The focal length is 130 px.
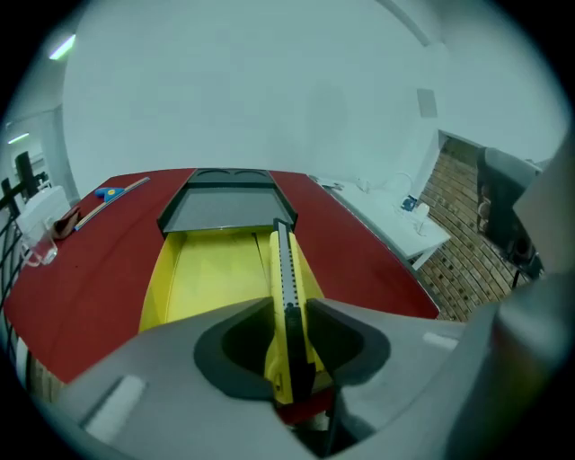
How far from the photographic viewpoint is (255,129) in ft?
1.80

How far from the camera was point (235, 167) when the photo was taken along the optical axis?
0.64 meters

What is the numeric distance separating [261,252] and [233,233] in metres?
0.07

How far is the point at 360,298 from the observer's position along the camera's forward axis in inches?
7.98

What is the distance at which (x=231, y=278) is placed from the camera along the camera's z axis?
0.19 meters

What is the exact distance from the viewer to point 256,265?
0.717 feet

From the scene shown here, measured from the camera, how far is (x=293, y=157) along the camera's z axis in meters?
0.68

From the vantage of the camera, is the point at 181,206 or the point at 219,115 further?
the point at 219,115

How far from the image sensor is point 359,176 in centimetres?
84.2

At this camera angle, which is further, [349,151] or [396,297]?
[349,151]

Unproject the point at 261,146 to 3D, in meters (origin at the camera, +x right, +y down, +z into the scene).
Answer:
(-0.131, -0.419, 0.609)

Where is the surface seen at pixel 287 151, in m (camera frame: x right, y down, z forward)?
(-0.006, -0.417, 0.653)

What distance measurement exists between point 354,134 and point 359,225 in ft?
2.06

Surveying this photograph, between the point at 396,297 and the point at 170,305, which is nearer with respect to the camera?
the point at 170,305

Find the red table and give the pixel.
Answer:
(89, 288)

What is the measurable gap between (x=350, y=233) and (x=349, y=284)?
169mm

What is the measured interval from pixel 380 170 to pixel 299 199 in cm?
83.7

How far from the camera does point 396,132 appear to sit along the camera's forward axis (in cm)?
67.6
